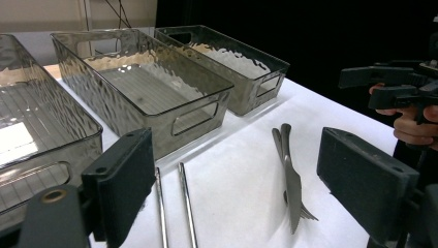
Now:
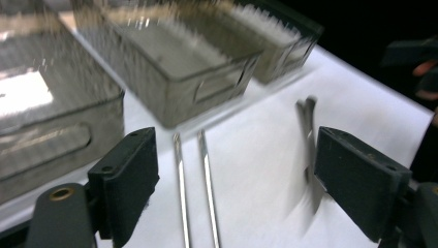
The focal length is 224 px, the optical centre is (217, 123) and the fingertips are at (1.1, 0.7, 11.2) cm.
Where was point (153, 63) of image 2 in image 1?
[131, 101]
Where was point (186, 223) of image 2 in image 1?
out of view
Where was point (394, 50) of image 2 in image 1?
[346, 72]
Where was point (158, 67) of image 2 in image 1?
[135, 106]
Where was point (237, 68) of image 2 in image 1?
[211, 102]
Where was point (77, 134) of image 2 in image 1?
[56, 174]
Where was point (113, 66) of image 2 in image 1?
[94, 109]
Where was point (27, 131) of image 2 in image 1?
[5, 172]
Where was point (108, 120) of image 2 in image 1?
[88, 157]
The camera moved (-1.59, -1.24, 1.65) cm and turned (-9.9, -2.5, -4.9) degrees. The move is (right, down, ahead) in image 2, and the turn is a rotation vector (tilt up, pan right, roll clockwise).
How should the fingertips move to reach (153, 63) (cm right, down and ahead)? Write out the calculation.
Same point in image 1: (131, 101)
Lens distortion: small
With the camera's turn undone = (131, 101) rotated by (9.9, 2.5, 4.9) degrees = (143, 54)
Parallax in x = 143 - 153 = -10 px
Pixels from centre = 143 - 217 = -74 px
Depth = (focal length * move right - pixels from centre * move ahead) / parallax = (224 * (-1.59) - (-74) * 1.65) / (-10) = (-356.16 - (-122.1)) / (-10) = -234.06 / (-10) = 23.4 cm
Right of the camera = (x - centre x) * depth / focal length = (153 - 217) * 23.4 / 224 = -6.7 cm
Down from the camera = (y - centre y) * depth / focal length = (63 - 123) * 23.4 / 224 = -6.3 cm
Offset = (right, down, depth) - fingertips = (-6.7, -6.3, 23.4) - (1.1, 0.7, 11.2) = (-7.8, -7.0, 12.2) cm
Is that point where the fingertips would close? no
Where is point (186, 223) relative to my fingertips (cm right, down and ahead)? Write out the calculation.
Same point in image 1: out of view, so can't triangulate
Depth: about 20.2 cm
Right of the camera = (x - centre x) * depth / focal length = (186 - 217) * 20.2 / 224 = -2.8 cm
Down from the camera = (y - centre y) * depth / focal length = (223 - 123) * 20.2 / 224 = 9.0 cm
Offset = (right, down, depth) - fingertips = (-2.8, 9.0, 20.2) - (1.1, 0.7, 11.2) = (-3.9, 8.3, 9.0) cm
Is that point where the fingertips would close? no
